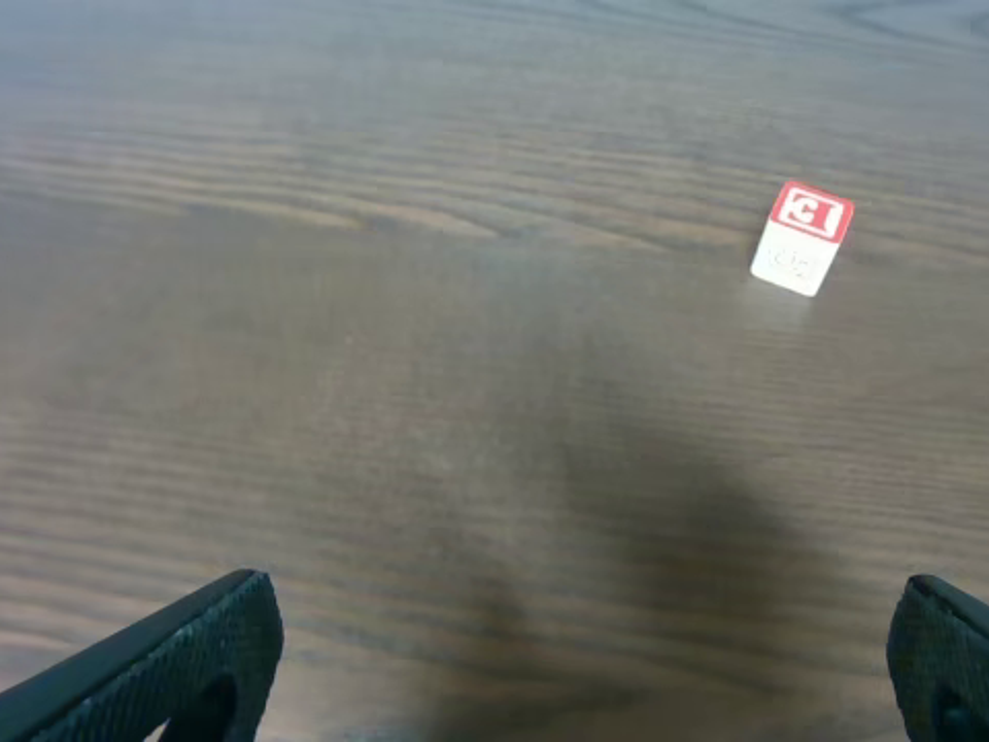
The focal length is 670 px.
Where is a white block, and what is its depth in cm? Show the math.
Position in the image: (810, 215)
Endpoints: (784, 285), (819, 192)
Size in the image = sqrt((819 - 784)^2 + (285 - 192)^2) = 99 px
Real size: about 4.0 cm
Depth = focal length * real size / size in the image = 670 * 4.0 / 99 = 27.1 cm
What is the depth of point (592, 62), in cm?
38.6
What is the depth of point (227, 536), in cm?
20.6
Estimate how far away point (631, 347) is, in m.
0.262
